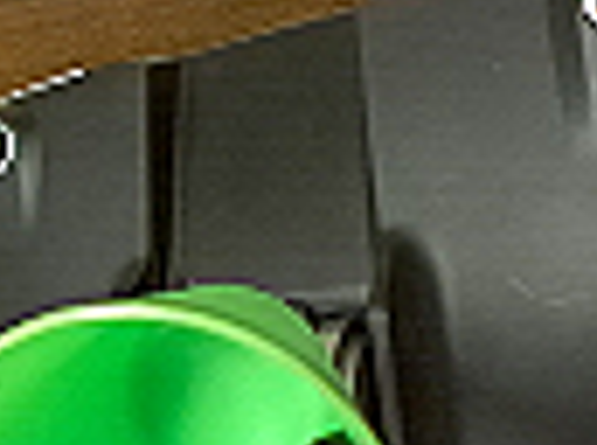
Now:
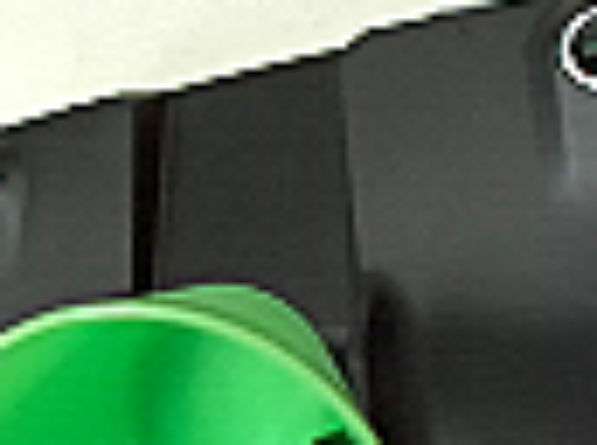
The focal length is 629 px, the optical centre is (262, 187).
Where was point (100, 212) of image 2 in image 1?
[117, 175]
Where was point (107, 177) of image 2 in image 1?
[123, 141]
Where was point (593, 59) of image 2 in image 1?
out of view
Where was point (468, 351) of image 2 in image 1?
[490, 305]
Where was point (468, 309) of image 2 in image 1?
[489, 264]
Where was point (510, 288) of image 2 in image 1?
[532, 242]
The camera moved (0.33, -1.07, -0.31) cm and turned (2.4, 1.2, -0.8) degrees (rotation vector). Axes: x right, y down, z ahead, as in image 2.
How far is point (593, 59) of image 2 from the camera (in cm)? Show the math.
Match in image 1: out of view, so can't triangulate
Depth ≈ 38.7 cm
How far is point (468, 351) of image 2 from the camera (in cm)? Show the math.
Match in image 1: (490, 305)
Lens distortion: small
With the camera's turn undone = (490, 305) rotated by (-2.4, -1.2, 0.8) degrees = (475, 335)
Shift in y = 335 - 351 = -16 px
Pixels from centre = 335 - 187 = 148 px
Depth = (focal length × move down - pixels from centre × move ahead) / shift = (629 × (-1.07) - 148 × (-0.31)) / (-16) = (-673.03 - (-45.88)) / (-16) = -627.15 / (-16) = 39.2 cm
